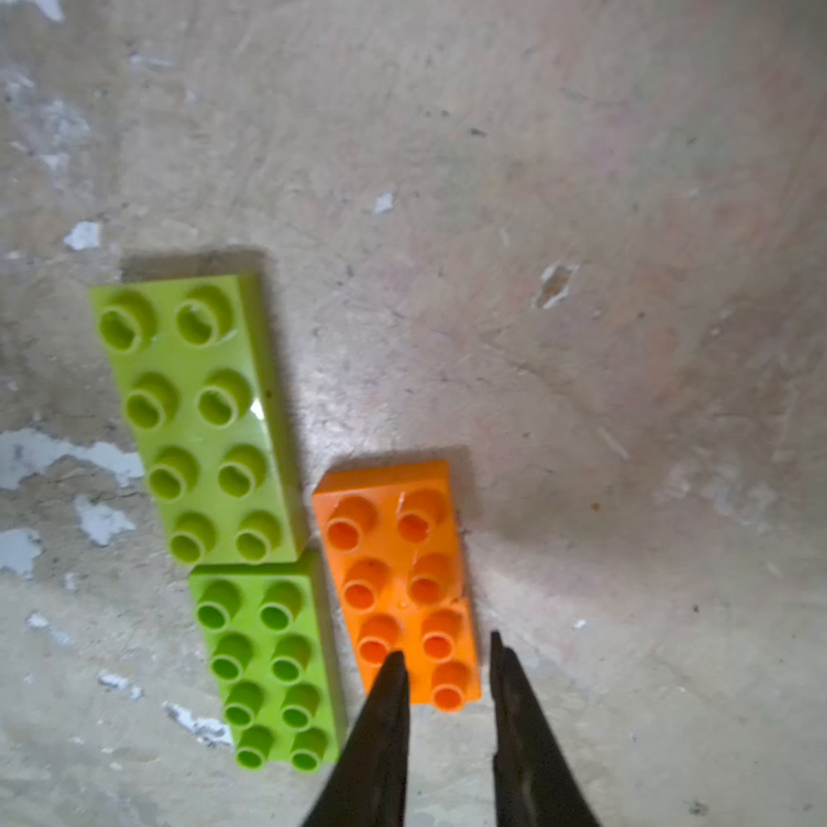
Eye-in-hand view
wrist camera vertical offset from the gripper's centerline to the lime green lego brick seen at (184, 340)
I need it in inches. A rough figure will do.
Up 2 inches
If we only count the gripper's forward direction, how far is the orange brick seen at (386, 509) from the fingertips, in inches? A rough figure will do.
1 inch
What left-right shift would put the TCP in line with the lime green lego brick seen at (184, 340), in inches? A rough figure will do.
Left 2 inches
